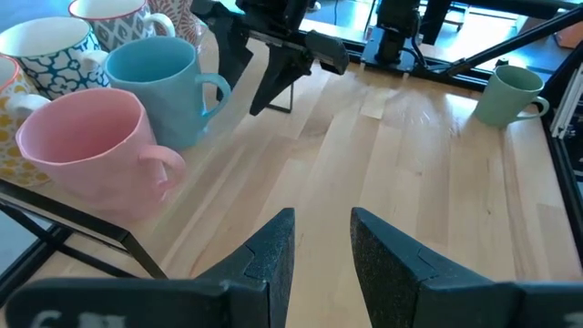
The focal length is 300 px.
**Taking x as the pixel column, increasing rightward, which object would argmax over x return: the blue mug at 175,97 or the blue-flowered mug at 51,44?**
the blue mug

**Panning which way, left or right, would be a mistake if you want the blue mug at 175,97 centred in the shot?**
right

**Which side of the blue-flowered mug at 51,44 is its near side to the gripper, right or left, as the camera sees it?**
right

